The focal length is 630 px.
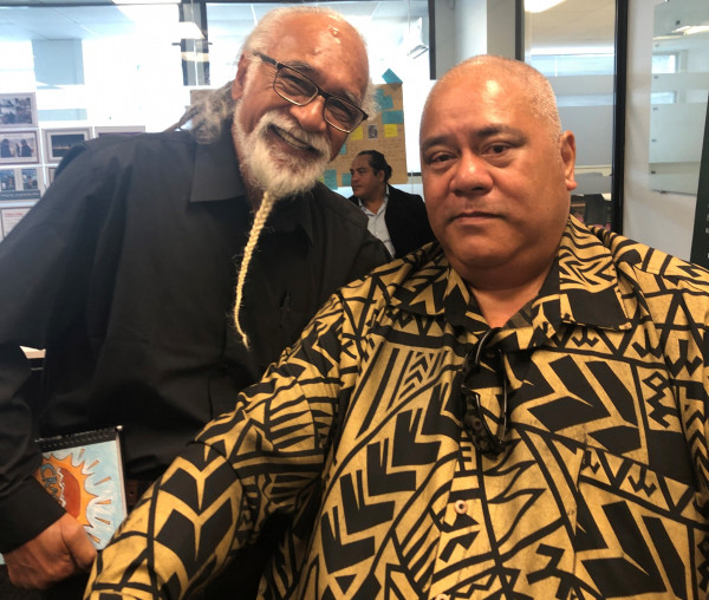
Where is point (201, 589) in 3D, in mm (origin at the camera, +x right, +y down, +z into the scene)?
(-271, 513, 1122)

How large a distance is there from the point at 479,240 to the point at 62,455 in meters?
0.94

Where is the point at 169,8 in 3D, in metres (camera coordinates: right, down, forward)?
(-0.90, -1.42, 3.08)

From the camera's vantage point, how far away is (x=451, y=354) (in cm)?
117

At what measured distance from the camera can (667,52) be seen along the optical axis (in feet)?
8.92

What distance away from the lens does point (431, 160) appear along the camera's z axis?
4.06 feet

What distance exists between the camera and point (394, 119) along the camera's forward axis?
2709 mm

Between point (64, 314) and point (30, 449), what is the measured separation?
1.03 feet

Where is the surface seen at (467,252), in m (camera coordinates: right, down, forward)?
(0.21, -0.09, 1.19)

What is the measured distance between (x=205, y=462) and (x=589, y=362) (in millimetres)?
684

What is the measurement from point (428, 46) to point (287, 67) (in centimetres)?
166

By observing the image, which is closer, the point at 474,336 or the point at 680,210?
the point at 474,336

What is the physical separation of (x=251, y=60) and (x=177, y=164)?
0.31m

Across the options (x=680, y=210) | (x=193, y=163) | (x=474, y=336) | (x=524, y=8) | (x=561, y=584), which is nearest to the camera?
(x=561, y=584)

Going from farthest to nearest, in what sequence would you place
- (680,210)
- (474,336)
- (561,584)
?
(680,210)
(474,336)
(561,584)

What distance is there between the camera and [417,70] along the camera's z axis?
2807mm

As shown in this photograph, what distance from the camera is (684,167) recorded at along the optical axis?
264 centimetres

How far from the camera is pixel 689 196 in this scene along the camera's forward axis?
265cm

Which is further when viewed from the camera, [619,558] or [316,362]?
[316,362]

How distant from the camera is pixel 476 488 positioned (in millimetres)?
1058

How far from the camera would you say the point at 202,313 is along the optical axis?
4.77 feet

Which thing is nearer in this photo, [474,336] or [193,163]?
[474,336]

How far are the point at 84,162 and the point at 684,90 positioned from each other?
234 cm
